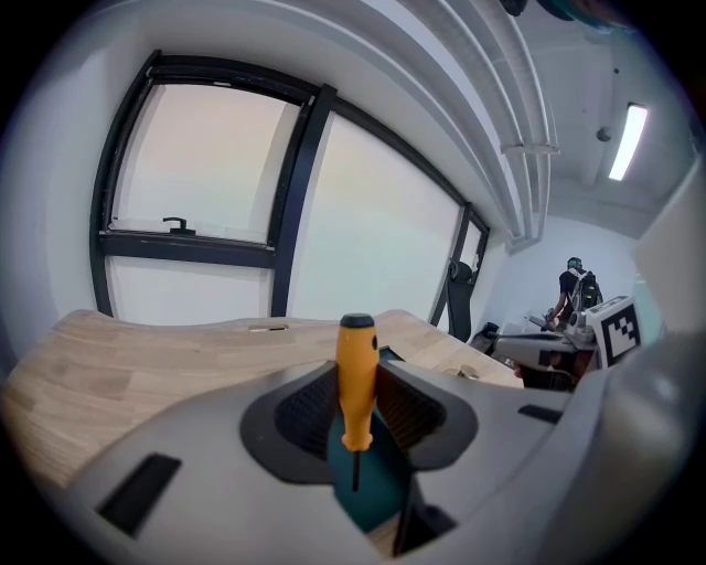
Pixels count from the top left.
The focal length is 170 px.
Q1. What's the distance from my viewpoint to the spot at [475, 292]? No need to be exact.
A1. 2063 mm

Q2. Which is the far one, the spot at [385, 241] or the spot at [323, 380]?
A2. the spot at [385, 241]

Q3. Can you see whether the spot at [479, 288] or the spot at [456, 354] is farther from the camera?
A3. the spot at [479, 288]

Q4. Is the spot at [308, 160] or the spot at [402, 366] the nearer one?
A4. the spot at [402, 366]

